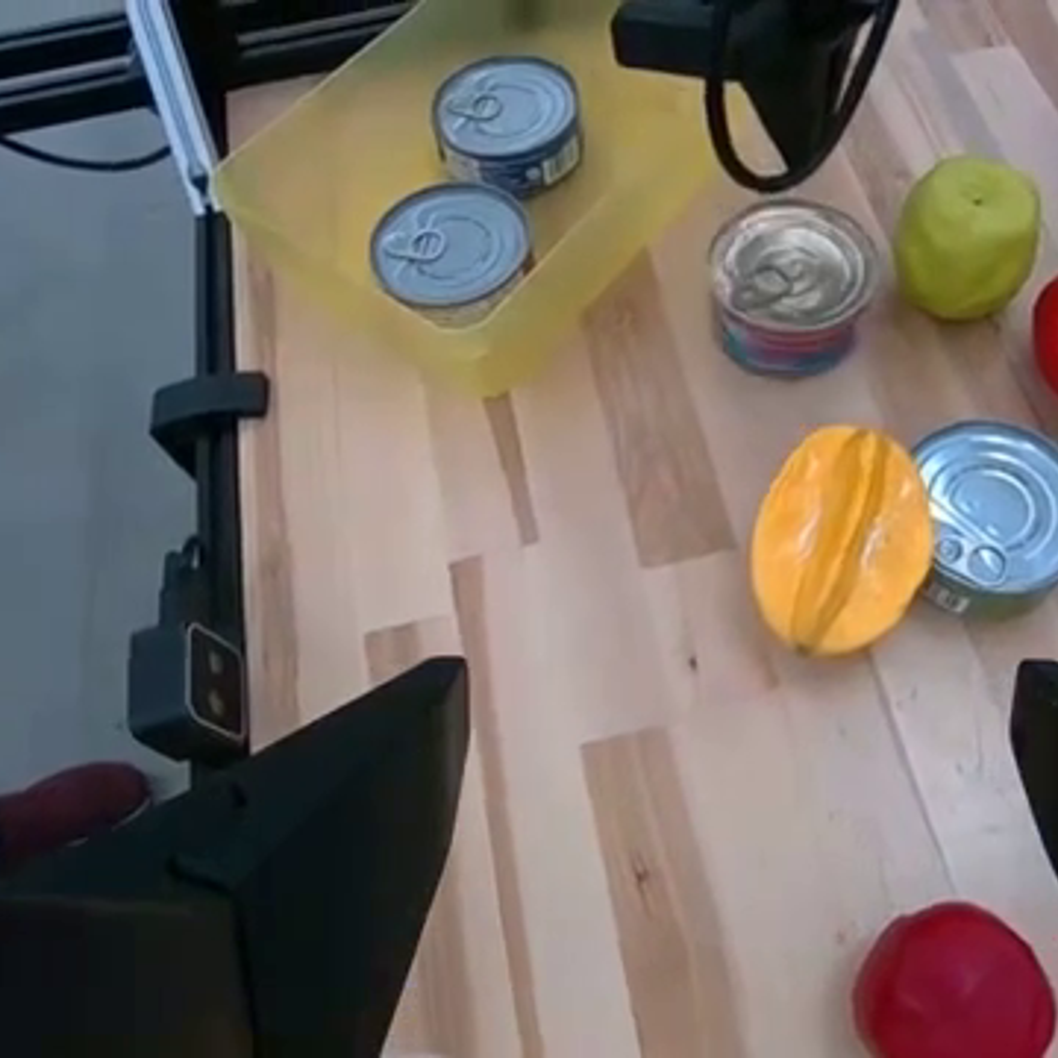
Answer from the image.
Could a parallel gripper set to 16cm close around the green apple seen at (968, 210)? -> Yes
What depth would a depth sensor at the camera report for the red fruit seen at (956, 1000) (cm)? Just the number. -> 31.0
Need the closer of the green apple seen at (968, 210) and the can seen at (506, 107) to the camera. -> green apple
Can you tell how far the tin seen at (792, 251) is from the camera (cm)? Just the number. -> 46.4
